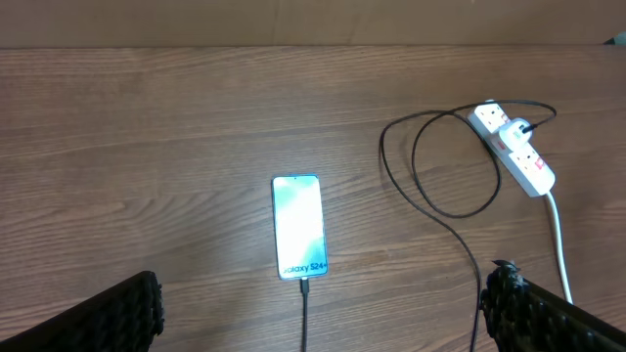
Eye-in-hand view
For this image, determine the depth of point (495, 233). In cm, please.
57.9 centimeters
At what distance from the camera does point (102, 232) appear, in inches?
17.4 inches
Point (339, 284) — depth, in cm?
49.5 centimeters
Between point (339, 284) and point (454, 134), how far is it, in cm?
35.9 centimeters
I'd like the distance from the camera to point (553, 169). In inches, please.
25.4 inches
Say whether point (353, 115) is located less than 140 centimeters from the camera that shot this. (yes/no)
yes
